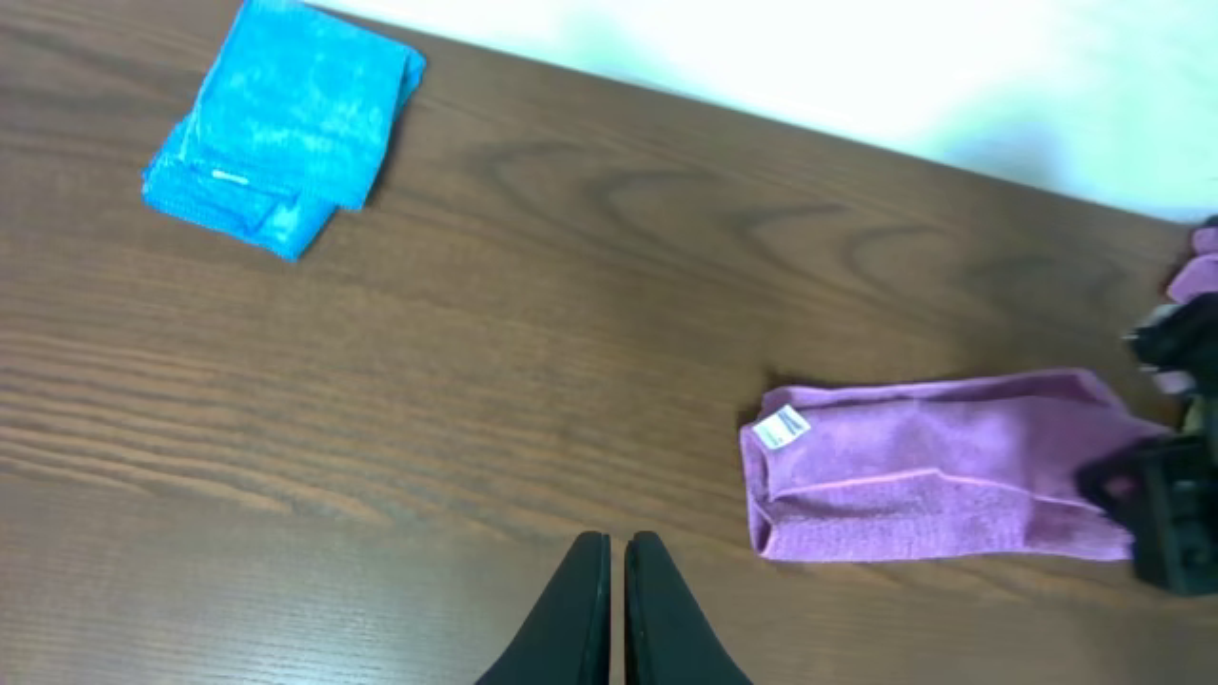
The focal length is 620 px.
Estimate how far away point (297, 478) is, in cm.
37.0
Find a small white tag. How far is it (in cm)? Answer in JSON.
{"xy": [781, 429], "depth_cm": 42.6}
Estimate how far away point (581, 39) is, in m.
0.48
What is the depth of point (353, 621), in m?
0.36
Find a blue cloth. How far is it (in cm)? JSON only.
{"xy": [269, 158], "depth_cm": 38.1}
